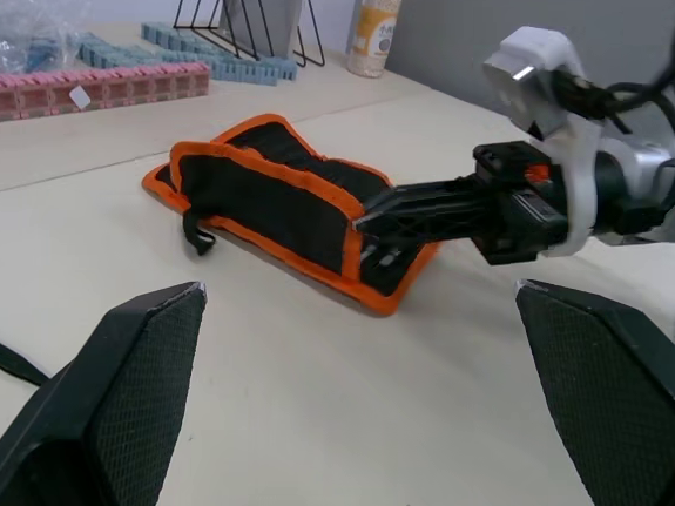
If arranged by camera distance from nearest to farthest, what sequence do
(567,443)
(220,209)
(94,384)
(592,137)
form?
(94,384)
(567,443)
(592,137)
(220,209)

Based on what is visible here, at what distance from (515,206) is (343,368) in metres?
0.117

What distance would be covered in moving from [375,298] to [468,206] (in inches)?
2.86

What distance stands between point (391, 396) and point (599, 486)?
5.74 inches

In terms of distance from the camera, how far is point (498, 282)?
314 mm

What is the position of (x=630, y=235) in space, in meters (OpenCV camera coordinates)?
(0.164, -0.010, 0.261)

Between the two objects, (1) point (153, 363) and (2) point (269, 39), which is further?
(2) point (269, 39)

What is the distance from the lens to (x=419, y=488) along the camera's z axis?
0.598ft

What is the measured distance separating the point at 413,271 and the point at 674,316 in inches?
7.90

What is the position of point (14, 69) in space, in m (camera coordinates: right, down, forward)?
(-0.279, -0.158, 0.383)

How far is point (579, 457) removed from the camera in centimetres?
8.0

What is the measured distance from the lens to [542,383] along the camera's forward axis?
9.3 cm

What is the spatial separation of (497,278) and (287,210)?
5.95 inches

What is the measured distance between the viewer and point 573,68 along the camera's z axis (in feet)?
0.702

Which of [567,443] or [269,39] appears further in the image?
[269,39]

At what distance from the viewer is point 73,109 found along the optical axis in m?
0.385

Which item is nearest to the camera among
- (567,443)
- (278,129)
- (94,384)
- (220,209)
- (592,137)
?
(94,384)

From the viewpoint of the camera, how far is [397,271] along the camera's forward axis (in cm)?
28.2

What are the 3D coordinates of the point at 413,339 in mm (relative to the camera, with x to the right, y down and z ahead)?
(41, 47, 251)

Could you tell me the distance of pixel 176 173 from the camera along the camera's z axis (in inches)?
12.11

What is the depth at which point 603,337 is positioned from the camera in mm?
73

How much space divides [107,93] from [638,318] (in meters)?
0.442

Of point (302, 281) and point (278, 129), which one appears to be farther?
point (278, 129)
